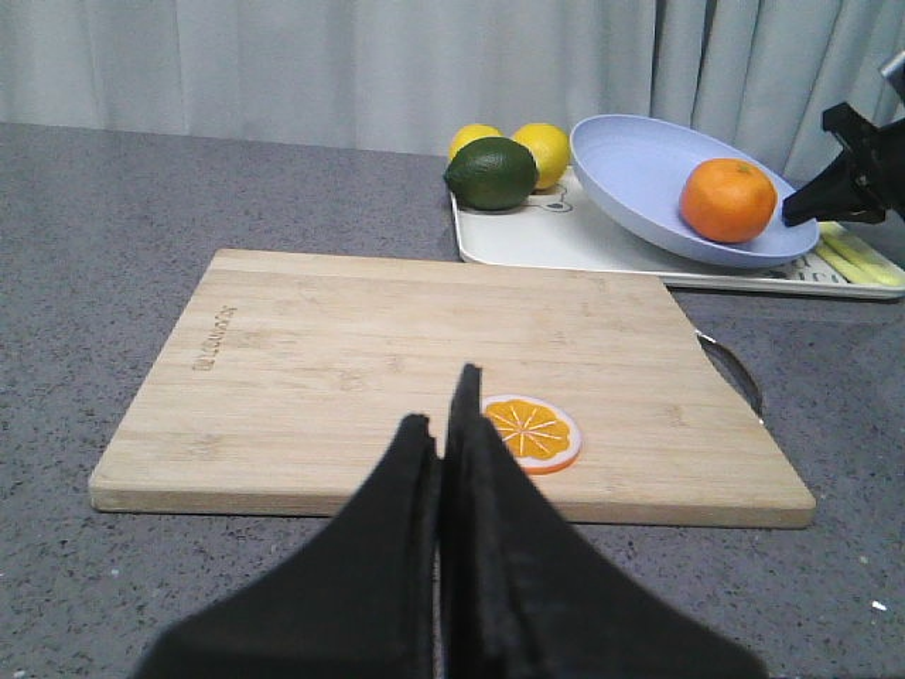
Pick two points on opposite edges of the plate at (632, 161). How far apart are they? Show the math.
Actual size ≈ 22.0 cm
Opposite edges: (571, 143), (812, 246)
Apparent size = √((812 - 571)² + (246 - 143)²) = 262 px
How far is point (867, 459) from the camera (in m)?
0.38
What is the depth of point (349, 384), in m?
0.38
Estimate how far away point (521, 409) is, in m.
0.36
